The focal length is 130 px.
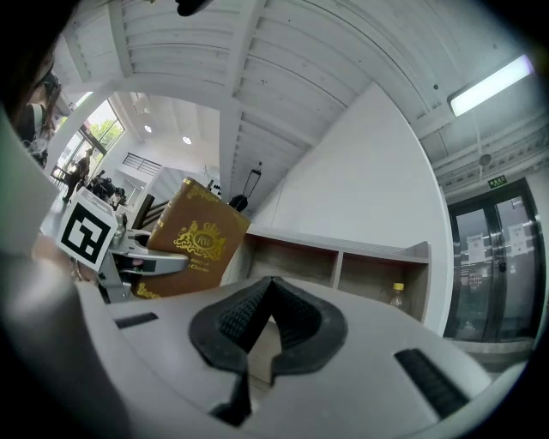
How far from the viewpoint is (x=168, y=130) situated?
2.57m

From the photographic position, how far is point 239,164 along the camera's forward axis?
2.63 m

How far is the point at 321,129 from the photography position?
143.9 centimetres

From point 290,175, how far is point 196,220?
84.30 inches

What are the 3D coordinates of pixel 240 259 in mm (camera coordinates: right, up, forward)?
(-119, -150, 426)

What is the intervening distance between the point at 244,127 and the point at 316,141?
1.10 metres

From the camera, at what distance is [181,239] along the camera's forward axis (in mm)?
185

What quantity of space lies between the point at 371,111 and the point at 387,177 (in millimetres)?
698

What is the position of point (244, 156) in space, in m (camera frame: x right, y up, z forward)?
(-0.608, 1.165, 2.371)

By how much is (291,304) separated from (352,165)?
0.99 meters

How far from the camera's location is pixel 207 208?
211mm

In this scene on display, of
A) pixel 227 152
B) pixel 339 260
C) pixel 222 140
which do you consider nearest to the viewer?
pixel 339 260

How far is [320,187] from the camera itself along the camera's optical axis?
112.1cm

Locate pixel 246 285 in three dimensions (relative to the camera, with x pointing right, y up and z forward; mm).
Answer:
(-22, -54, 91)

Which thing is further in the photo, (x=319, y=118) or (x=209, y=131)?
(x=209, y=131)

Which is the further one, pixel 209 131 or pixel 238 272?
pixel 209 131

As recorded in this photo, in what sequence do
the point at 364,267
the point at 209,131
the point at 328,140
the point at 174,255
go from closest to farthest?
the point at 174,255 < the point at 364,267 < the point at 328,140 < the point at 209,131

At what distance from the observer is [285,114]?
1.38 m

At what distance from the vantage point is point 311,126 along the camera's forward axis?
1.45 m

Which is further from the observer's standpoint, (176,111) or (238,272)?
(176,111)

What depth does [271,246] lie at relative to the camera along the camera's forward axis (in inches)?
19.49

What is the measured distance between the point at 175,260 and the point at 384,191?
78.2 cm

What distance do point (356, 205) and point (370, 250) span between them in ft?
1.57
